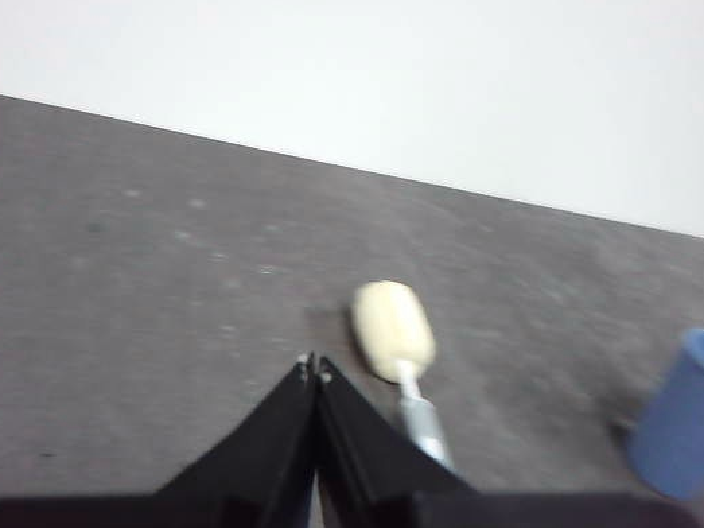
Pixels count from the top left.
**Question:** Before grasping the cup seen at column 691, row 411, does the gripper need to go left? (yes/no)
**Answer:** No

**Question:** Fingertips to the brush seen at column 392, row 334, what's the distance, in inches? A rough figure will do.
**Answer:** The fingertips are 13 inches from the brush seen at column 392, row 334.

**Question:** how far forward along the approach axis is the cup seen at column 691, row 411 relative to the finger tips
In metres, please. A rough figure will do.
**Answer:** The cup seen at column 691, row 411: 0.24 metres.

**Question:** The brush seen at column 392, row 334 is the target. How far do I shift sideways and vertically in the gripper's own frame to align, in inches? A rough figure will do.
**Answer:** To center the brush seen at column 392, row 334 on the tool axis, the gripper moves 2 inches to the right and 6 inches down.

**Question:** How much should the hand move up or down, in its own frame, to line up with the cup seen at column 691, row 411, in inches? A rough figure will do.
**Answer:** In the tool frame, the vertical correction needed to align with the cup seen at column 691, row 411 is 7 inches down.

